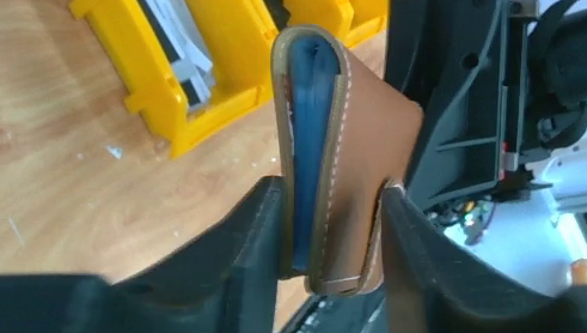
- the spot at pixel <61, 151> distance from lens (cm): 41.2
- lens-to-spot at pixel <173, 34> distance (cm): 47.1
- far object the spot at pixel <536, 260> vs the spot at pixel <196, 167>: spot at pixel <536, 260>
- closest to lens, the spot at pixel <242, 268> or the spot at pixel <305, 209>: spot at pixel <242, 268>
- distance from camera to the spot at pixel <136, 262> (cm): 43.5
